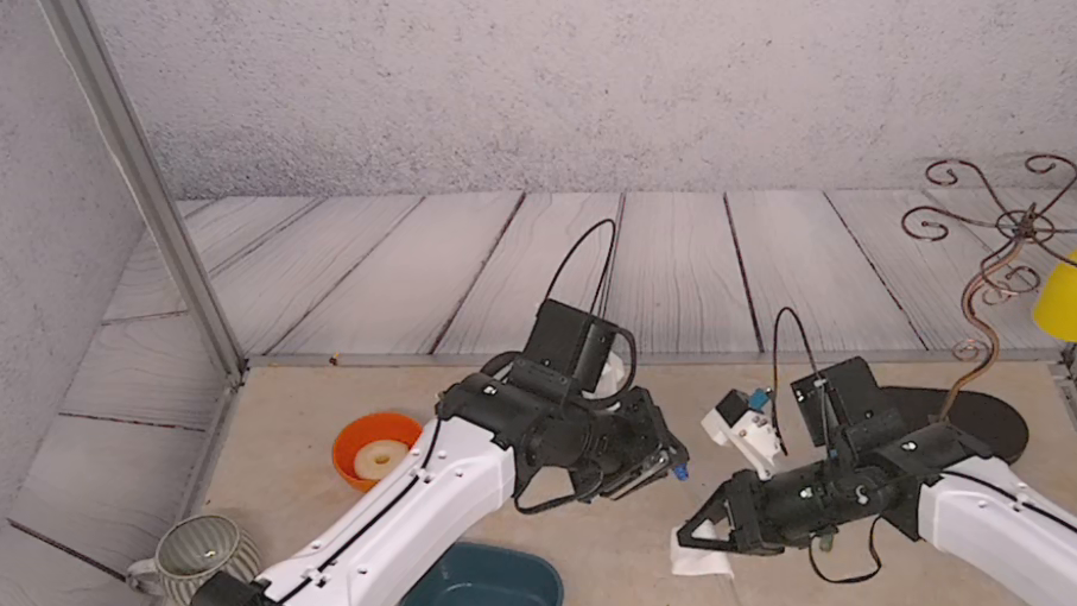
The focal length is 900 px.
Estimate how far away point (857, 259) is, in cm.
116.0
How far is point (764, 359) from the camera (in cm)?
127.0
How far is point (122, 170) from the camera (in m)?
1.01
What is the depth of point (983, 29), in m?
0.93
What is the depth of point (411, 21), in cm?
93.1
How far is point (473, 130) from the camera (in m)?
1.02
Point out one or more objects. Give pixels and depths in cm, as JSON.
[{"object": "black metal cup stand", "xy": [1021, 235], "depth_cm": 92.0}]
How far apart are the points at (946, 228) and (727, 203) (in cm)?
28.5
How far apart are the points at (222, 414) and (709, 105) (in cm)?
76.9
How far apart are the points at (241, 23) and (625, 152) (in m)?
0.43
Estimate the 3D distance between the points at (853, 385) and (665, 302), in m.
0.54
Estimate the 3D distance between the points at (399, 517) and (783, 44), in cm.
68.5
